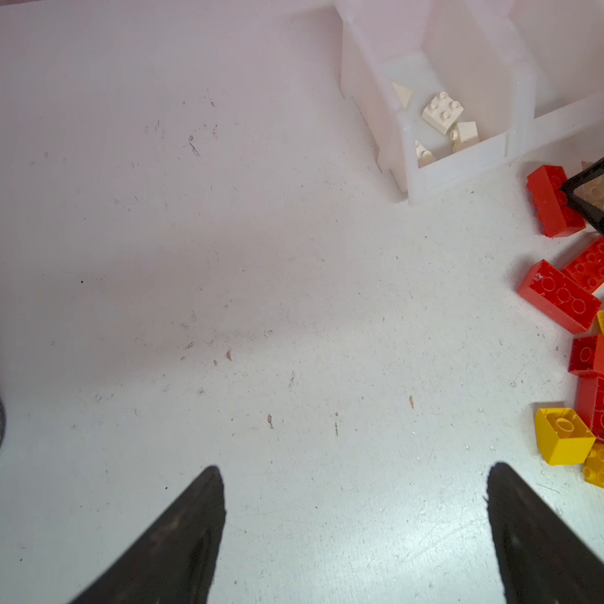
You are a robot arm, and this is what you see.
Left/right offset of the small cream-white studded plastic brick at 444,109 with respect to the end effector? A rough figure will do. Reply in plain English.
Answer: Approximately 10cm to the right.
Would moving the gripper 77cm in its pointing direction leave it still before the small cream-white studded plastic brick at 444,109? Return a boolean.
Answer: False
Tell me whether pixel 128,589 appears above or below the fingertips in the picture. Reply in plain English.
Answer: Pixel 128,589 appears below the fingertips in the picture.
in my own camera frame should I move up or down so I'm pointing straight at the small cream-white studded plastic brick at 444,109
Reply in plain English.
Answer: Shift up, then it points at the small cream-white studded plastic brick at 444,109.
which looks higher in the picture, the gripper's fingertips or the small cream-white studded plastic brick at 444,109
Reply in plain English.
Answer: The small cream-white studded plastic brick at 444,109 is higher in the picture.
